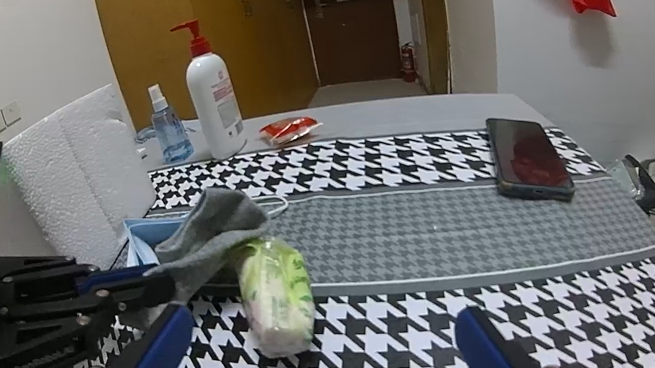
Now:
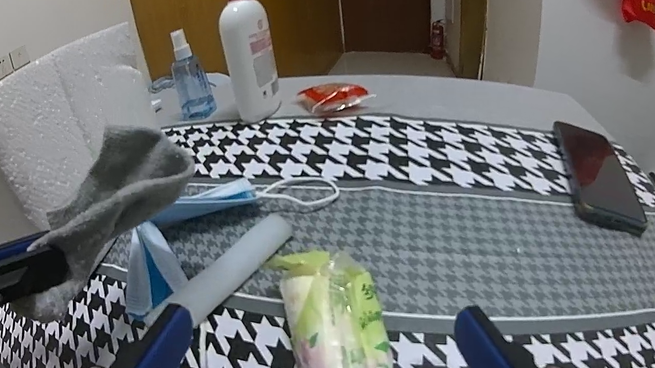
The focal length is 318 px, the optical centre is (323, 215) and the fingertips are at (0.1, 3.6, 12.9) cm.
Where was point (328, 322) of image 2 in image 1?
[264, 282]
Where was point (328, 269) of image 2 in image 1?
[265, 249]
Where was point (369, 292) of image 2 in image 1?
[298, 264]
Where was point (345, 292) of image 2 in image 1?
[278, 264]
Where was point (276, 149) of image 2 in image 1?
[241, 178]
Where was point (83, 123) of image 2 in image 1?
[84, 167]
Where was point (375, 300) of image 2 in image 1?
[302, 270]
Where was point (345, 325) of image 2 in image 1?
[277, 284]
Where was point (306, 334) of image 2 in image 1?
[249, 293]
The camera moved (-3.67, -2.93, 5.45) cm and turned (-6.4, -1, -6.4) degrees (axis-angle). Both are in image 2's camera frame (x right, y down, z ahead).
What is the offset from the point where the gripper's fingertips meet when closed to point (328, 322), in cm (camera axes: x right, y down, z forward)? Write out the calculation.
In image 1: (264, 282)
Lens distortion: small
Corrected for the turn = (264, 282) rotated by (6.4, 1, 6.4) degrees = (266, 239)
Disparity in y = 239 − 322 = -83 px
Pixels from centre = 239 − 215 = 24 px
Depth = (focal length × move down − pixels from centre × move ahead) / disparity = (318 × (-2.93) − 24 × 5.45) / (-83) = (-931.74 − 130.8) / (-83) = -1062.54 / (-83) = 12.8 cm
Right of the camera ≈ 0.2 cm
Down from the camera ≈ 4.5 cm
Offset = (right, down, depth) − fingertips = (0.2, 4.5, 12.8) − (0.1, 3.6, 12.9) = (0.1, 0.9, -0.1) cm
Between the fingers? yes
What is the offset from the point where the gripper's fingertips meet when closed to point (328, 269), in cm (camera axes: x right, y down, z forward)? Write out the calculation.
In image 1: (265, 249)
Lens distortion: small
Corrected for the turn = (265, 249) rotated by (6.4, 1, 6.4) degrees = (270, 207)
Disparity in y = 207 − 269 = -62 px
Pixels from centre = 207 − 215 = -8 px
Depth = (focal length × move down − pixels from centre × move ahead) / disparity = (318 × (-2.93) − (-8) × 5.45) / (-62) = (-931.74 − (-43.6)) / (-62) = -888.14 / (-62) = 14.3 cm
Right of the camera = (x − centre x) × depth / focal length = (328 − 323) × 14.3 / 318 = 0.2 cm
Down from the camera = (y − centre y) × depth / focal length = (269 − 215) × 14.3 / 318 = 2.4 cm
Offset = (right, down, depth) − fingertips = (0.2, 2.4, 14.3) − (0.1, 3.6, 12.9) = (0.1, -1.2, 1.4) cm
Between the fingers? no
